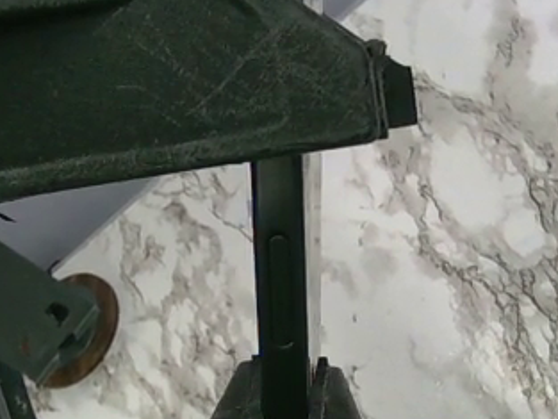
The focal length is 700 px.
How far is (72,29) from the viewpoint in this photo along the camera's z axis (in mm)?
108

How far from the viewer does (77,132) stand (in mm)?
109

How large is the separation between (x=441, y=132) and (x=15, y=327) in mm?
318

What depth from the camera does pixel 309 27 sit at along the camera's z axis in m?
0.10

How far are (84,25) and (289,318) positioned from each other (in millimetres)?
52

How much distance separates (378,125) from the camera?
10.2 centimetres

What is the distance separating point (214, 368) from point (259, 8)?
393mm

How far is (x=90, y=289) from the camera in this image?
0.55 metres

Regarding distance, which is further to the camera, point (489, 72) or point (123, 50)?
point (489, 72)

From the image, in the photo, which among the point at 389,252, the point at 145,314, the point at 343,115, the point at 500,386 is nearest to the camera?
the point at 343,115

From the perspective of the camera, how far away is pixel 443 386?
1.269 feet

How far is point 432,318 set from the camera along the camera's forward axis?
411 millimetres

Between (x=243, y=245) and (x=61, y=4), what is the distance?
0.41 meters

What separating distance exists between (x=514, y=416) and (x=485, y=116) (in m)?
0.20

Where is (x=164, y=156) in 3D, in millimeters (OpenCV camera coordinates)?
(-17, -8, 106)

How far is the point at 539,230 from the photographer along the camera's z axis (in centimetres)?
40.7

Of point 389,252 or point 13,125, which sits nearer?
point 13,125

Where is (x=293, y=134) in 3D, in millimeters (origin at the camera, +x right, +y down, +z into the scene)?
(2, -10, 100)

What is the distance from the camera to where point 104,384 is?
0.51m

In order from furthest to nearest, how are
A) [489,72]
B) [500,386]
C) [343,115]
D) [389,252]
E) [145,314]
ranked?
1. [145,314]
2. [489,72]
3. [389,252]
4. [500,386]
5. [343,115]

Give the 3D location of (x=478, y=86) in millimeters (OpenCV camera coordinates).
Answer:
(136, -83, 479)

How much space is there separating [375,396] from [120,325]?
0.710 ft

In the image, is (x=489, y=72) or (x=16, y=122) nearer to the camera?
(x=16, y=122)
